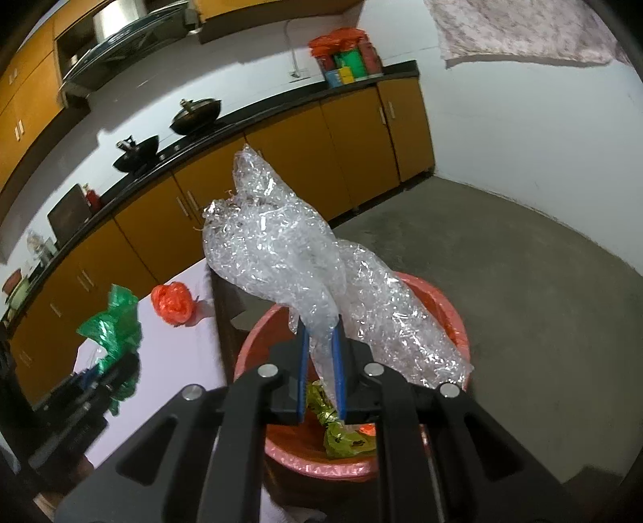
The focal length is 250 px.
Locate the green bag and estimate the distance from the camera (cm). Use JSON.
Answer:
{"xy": [113, 318], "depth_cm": 13.9}

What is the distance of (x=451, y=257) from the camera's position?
958 millimetres

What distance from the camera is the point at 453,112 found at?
1.11m

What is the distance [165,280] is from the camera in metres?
1.11

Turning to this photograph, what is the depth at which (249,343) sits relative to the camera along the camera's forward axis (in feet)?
1.01

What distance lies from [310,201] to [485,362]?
1093 millimetres

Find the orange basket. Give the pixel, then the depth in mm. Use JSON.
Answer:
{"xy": [454, 318], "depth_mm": 241}

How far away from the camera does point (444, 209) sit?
1.24 meters

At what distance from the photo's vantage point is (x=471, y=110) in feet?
3.25

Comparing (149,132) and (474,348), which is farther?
(149,132)

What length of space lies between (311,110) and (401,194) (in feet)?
2.59

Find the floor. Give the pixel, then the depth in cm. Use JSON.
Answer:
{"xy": [502, 262], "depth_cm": 82.1}

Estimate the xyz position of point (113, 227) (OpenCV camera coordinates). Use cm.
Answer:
(-99.8, -17.2, 87.1)

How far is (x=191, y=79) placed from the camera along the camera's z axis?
1.10 m

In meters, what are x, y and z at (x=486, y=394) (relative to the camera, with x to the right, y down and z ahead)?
(0.462, 0.366, 0.499)

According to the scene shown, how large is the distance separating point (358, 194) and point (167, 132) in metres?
1.30

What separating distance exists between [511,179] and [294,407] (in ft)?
4.97

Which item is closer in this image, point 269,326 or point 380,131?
point 269,326

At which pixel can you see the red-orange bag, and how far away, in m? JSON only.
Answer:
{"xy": [173, 304], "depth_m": 0.348}

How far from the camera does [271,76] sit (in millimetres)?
1311

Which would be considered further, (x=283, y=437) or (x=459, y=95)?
(x=459, y=95)
